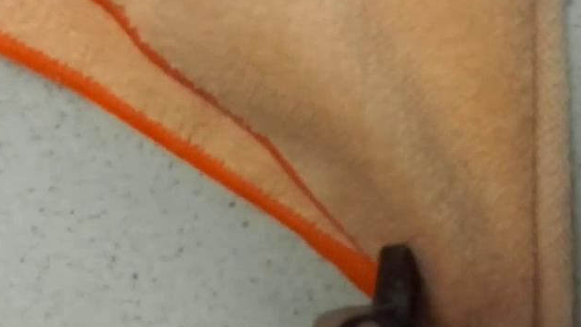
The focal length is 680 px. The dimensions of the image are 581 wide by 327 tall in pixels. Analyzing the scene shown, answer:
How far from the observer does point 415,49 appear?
160 mm

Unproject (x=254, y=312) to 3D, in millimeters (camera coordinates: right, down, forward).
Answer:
(-10, 43, 199)

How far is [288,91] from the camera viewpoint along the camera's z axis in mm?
171

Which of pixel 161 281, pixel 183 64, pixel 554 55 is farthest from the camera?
pixel 161 281

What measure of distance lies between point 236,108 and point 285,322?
0.06 m

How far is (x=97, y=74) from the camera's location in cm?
19.4

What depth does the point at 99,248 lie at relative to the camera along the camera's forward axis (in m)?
0.21

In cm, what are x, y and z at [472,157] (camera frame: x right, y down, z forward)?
(4.3, -0.1, 15.8)

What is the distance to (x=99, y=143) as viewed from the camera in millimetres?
202

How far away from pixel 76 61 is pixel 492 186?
0.11 meters

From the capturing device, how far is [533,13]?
153mm

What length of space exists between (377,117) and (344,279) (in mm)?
50

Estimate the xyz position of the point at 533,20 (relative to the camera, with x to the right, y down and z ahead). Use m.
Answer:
(0.056, -0.033, 0.153)

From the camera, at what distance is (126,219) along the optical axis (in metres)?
0.20

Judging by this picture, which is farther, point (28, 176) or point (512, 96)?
point (28, 176)

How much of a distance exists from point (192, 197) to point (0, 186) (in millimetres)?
59

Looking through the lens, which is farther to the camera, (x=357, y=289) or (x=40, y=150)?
(x=40, y=150)

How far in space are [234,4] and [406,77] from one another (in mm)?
45

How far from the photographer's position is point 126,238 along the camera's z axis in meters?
0.21

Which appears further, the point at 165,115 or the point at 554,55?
the point at 165,115

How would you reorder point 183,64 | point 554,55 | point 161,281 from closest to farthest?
point 554,55, point 183,64, point 161,281

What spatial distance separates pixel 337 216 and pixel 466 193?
0.117ft

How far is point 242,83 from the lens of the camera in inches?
6.94
